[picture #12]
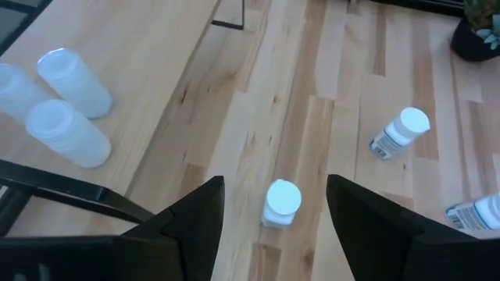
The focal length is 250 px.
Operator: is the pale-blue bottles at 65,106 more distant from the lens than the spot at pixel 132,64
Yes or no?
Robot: no
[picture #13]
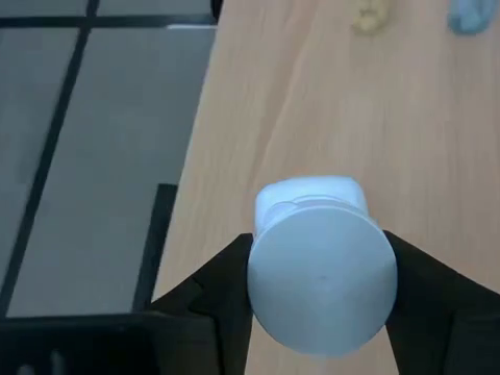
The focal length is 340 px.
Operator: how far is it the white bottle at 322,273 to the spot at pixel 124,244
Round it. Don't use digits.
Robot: one hundred thirty-eight centimetres
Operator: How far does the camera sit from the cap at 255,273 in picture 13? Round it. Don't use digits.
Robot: eight centimetres
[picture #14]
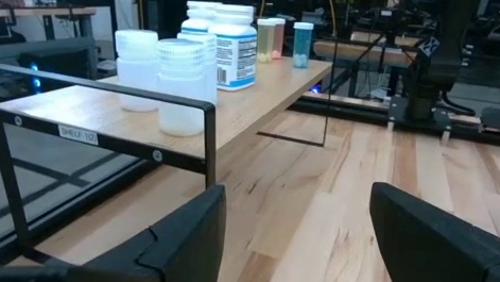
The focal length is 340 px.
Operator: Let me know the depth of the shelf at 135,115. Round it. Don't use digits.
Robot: twenty-seven centimetres
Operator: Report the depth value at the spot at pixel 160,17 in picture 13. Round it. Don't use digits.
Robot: one hundred fifty-six centimetres
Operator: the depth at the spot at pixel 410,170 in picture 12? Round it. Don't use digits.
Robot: thirty-nine centimetres
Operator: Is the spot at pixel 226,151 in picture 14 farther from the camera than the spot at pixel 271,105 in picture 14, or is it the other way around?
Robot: the spot at pixel 271,105 in picture 14
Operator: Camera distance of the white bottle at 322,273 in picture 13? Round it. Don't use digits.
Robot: eight centimetres
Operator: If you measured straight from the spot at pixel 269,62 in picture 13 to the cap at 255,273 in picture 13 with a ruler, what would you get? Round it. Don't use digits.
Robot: seventeen centimetres
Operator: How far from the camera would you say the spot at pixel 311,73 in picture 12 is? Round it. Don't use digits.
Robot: forty-seven centimetres
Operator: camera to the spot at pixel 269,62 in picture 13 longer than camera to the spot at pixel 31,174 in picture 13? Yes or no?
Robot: no
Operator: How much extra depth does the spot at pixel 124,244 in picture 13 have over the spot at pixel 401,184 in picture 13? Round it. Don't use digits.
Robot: one hundred seventeen centimetres
